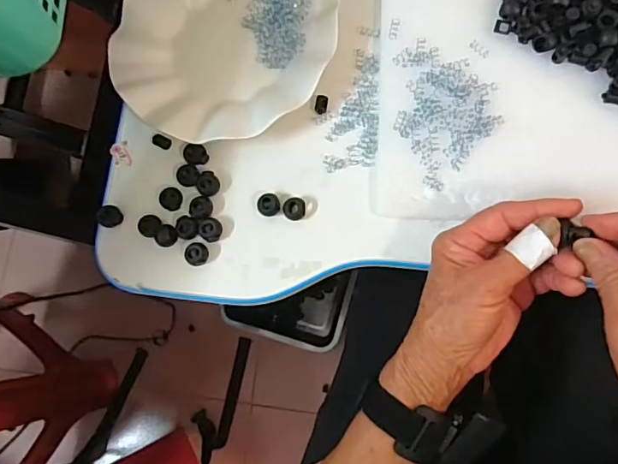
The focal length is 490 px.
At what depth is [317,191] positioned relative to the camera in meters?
0.390

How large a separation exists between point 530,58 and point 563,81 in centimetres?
3.1

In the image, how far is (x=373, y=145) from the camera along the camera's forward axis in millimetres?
387

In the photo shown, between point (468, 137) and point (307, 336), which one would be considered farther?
point (307, 336)

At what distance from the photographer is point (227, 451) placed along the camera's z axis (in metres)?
1.013

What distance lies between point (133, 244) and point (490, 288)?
27.7 centimetres

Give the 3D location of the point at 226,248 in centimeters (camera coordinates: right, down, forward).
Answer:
(-6.4, 1.3, 39.6)

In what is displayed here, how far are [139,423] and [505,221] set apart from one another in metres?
1.025

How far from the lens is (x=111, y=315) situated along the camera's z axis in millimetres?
1285

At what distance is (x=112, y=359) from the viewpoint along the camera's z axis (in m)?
1.070

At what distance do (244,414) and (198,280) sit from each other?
0.716 meters

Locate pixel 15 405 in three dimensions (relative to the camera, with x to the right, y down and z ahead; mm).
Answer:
(-508, 300, 909)

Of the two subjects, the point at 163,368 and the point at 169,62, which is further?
the point at 163,368

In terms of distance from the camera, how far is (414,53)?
15.01 inches

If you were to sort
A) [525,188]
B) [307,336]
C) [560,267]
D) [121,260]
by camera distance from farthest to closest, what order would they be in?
[307,336] → [121,260] → [525,188] → [560,267]

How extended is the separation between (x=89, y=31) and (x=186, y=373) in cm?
72.1

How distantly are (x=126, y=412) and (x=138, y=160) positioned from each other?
2.692 feet

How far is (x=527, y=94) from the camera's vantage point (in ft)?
1.188

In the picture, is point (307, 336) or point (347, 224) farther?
point (307, 336)

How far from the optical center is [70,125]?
57.8 cm

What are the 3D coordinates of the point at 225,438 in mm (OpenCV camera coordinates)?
(-165, 412, 1017)

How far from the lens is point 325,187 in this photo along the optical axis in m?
0.389

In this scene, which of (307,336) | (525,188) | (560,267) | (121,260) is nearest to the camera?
(560,267)
